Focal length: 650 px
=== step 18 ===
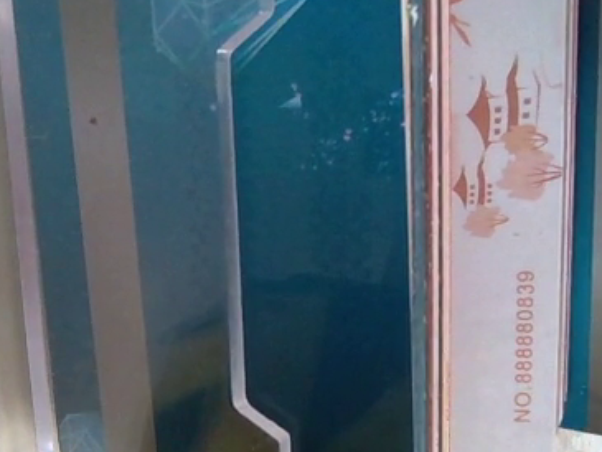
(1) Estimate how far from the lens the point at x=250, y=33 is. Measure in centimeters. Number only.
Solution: 8.4
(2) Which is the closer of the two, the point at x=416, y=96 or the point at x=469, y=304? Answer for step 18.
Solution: point at x=416, y=96
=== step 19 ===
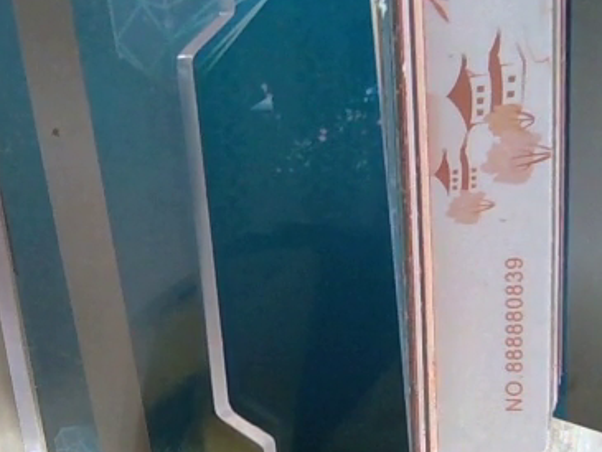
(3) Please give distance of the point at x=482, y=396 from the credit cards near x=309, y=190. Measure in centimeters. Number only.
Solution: 5.7
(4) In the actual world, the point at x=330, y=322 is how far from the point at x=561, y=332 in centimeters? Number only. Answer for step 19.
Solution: 6.4
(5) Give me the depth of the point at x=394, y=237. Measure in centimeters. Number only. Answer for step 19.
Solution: 7.9
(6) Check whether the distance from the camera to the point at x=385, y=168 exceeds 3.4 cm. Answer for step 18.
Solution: yes
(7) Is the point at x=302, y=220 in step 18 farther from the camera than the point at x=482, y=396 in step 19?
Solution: no
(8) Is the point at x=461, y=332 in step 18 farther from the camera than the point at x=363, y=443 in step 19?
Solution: yes
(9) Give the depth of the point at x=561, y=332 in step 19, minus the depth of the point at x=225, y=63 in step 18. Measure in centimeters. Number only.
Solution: 4.3
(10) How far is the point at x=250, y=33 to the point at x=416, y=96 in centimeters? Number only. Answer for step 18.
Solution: 2.2
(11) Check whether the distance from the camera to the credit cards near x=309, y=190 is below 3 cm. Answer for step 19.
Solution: no
